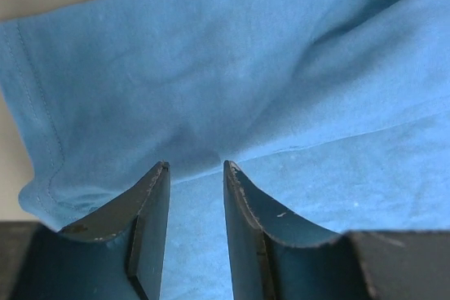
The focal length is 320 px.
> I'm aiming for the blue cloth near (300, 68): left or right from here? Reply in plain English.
Compared with the jaws, the blue cloth near (300, 68) is off to the right.
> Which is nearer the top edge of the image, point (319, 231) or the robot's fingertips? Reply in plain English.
The robot's fingertips are closer to the top edge than point (319, 231).
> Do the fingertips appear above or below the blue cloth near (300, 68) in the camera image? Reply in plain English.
The fingertips appear below the blue cloth near (300, 68) in the camera image.
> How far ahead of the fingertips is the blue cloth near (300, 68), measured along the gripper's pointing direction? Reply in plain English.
The along-axis distance from the fingertips to the blue cloth near (300, 68) works out to 5.9 cm.
